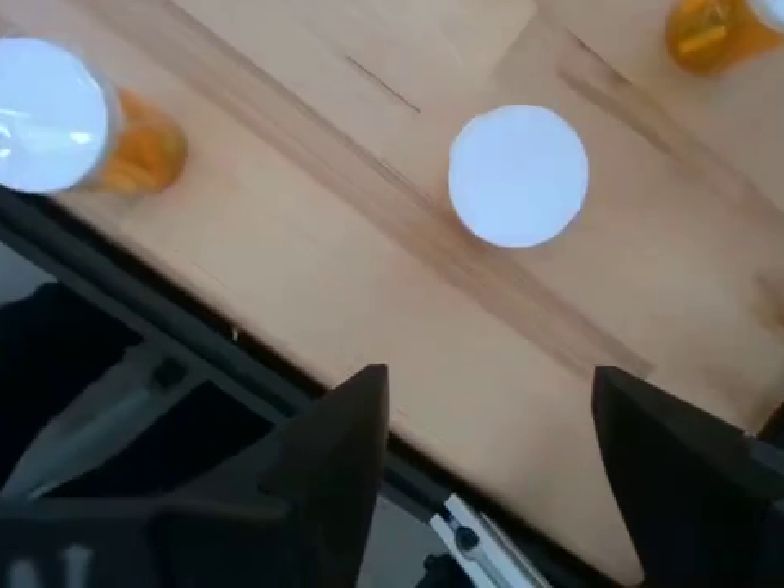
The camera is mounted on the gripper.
Could you tell me how far to the left or right the bottle seen at column 722, row 31 is from the fingers? I need it in m. Round it.
0.10 m to the right
Which way and how far, horizontally and vertically, to line the fingers up with the white cap seen at column 33, row 120? I need it in m. Round it.
0.13 m to the left; 0.05 m up
Depth estimate for the bottle seen at column 722, row 31, please. I need it in m. Round it.
About 0.20 m
